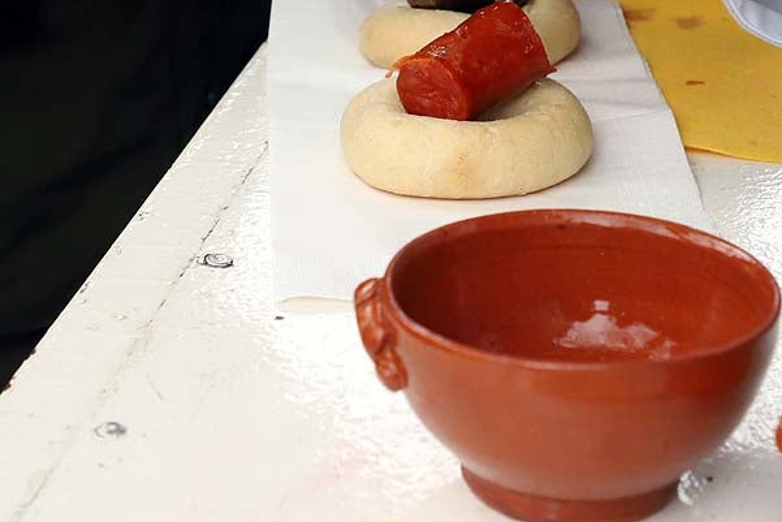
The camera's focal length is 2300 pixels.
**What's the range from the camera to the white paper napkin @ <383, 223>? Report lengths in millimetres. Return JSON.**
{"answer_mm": 892}

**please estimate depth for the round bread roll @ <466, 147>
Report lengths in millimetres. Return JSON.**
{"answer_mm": 912}

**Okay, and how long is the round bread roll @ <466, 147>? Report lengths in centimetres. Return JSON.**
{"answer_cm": 9.8}

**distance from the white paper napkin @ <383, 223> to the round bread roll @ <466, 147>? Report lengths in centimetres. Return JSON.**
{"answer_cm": 4.7}

